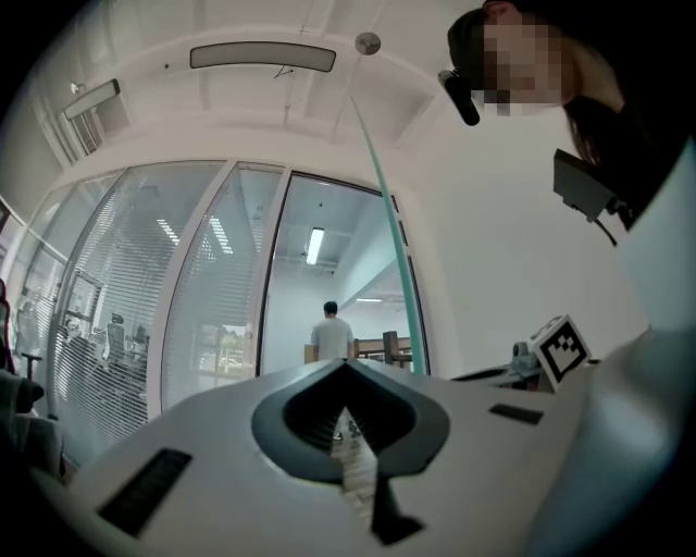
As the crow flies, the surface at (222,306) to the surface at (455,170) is one thousand seven hundred eighty-two millimetres.
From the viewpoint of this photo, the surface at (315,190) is two thousand seven hundred thirty millimetres away.
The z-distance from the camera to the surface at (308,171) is one thousand one hundred fifteen millimetres.
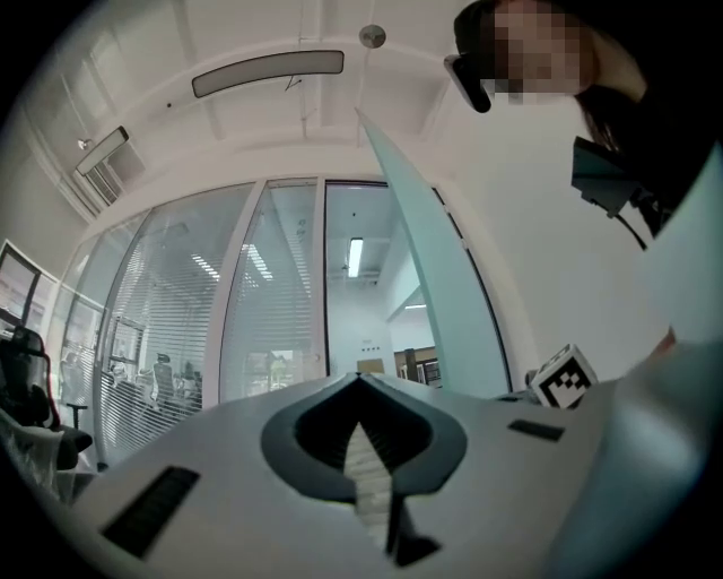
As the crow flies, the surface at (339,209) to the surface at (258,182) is two thousand forty-four millimetres.
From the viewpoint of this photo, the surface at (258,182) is one thousand nine millimetres away.
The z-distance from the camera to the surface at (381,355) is four thousand one hundred fifteen millimetres.
